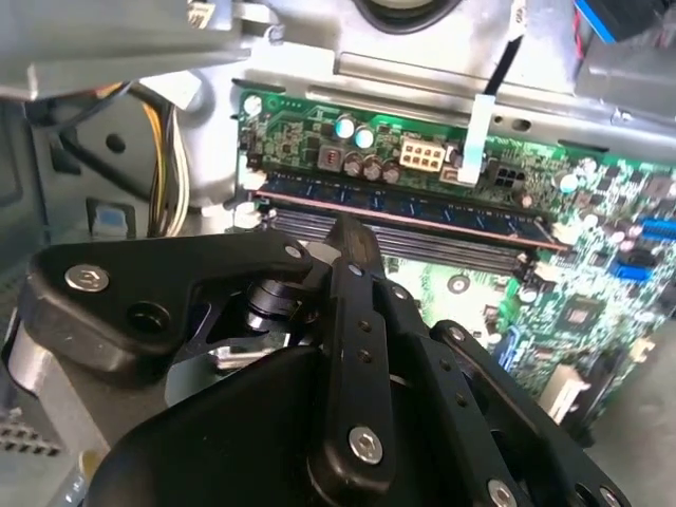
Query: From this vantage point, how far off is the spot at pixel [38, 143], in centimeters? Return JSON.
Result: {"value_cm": 21.2}
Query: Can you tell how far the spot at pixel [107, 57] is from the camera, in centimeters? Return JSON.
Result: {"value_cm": 8.2}
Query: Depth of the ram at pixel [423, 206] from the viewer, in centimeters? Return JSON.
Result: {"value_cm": 18.8}
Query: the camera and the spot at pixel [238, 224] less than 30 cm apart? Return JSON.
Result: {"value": true}
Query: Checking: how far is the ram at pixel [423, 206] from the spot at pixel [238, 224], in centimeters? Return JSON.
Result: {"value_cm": 8.8}
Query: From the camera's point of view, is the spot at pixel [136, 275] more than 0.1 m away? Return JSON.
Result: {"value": false}
